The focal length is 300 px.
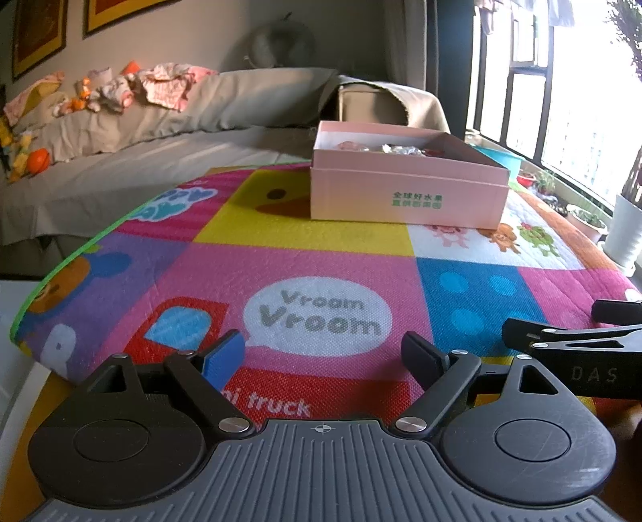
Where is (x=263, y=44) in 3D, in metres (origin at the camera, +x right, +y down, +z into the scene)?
(-0.281, -1.035, 1.114)

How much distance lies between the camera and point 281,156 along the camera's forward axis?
78.2 cm

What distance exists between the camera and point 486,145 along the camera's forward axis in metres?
2.939

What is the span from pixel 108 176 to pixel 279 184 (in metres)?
0.782

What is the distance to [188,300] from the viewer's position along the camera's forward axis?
0.614 ft

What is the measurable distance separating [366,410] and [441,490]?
0.093 m

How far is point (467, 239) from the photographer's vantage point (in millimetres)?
264

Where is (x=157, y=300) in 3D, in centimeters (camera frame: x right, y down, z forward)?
(-11.4, 2.4, 18.3)

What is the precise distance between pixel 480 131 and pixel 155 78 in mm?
3704

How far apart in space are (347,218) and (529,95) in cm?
325.0

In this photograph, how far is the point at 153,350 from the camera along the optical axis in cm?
14.7

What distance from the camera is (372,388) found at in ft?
0.451

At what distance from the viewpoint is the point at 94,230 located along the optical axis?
785 mm

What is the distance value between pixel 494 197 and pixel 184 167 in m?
0.775

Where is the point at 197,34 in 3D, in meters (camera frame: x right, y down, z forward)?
(-0.651, -1.195, 1.109)

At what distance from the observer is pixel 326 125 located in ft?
1.310

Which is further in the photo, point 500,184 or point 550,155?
point 550,155

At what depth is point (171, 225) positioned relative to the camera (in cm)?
27.3

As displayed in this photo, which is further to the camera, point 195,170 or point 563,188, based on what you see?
point 563,188

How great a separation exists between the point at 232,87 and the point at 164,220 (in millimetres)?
1135

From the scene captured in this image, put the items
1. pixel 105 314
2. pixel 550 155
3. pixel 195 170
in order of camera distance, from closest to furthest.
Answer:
pixel 105 314
pixel 195 170
pixel 550 155

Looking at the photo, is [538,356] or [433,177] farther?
[433,177]

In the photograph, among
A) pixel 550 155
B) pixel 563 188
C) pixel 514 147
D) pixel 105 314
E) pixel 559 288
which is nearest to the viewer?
pixel 105 314
